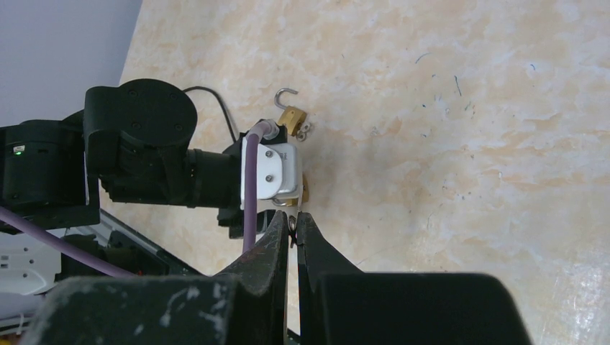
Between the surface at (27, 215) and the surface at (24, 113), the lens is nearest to the surface at (27, 215).
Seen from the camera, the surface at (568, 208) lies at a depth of 10.5 in.
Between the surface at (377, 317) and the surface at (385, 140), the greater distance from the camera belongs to the surface at (385, 140).
